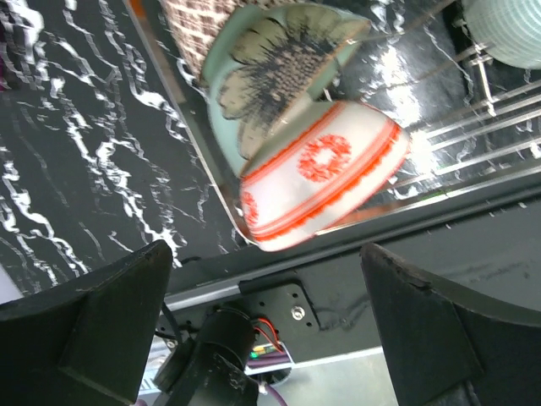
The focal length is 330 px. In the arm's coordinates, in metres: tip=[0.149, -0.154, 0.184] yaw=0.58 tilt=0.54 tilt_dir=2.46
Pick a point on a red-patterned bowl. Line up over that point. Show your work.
Red-patterned bowl: pixel (325, 181)
Going straight down, the gripper lands at: (276, 227)
Error right in the picture ≈ 0.024 m
Error up in the picture ≈ 0.027 m
Picture right, in the arm's axes = (cos(yaw), sin(yaw)) = (cos(0.58), sin(0.58)) = (0.836, 0.548)
Picture up, in the arm's axes = (-sin(yaw), cos(yaw)) = (-0.548, 0.836)
Move = error right × picture right + error up × picture up = 0.024 × (0.836, 0.548) + 0.027 × (-0.548, 0.836) = (0.005, 0.036) m
Target = tip + move = (0.149, -0.154) + (0.005, 0.036) = (0.154, -0.118) m
Length of the move = √(0.005² + 0.036²) = 0.036 m
Lined up before moving (within 0.02 m)? 0.036 ≥ 0.02, so no
